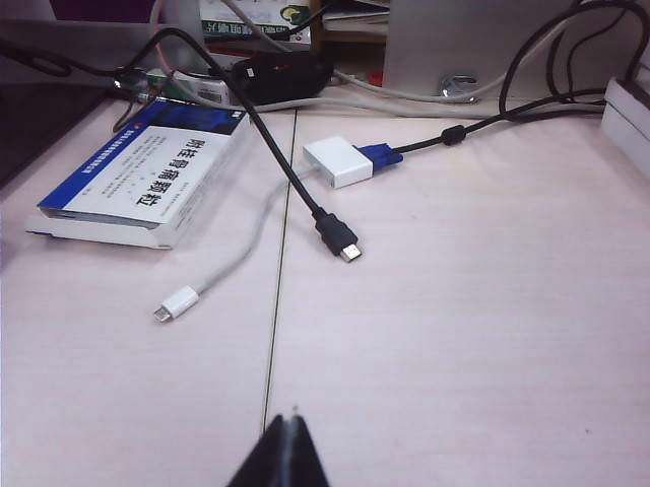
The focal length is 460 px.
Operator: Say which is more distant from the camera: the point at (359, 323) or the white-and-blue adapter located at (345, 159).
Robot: The white-and-blue adapter located at (345, 159) is the more distant one.
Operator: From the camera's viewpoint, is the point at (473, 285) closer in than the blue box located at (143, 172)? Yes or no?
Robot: Yes.
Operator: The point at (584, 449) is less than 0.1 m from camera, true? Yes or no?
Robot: No.
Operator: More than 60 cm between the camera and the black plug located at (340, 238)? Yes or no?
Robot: No.
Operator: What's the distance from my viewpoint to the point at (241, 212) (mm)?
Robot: It's roughly 362 mm from the lens.
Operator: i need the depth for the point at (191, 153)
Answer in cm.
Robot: I'd estimate 38.6 cm.
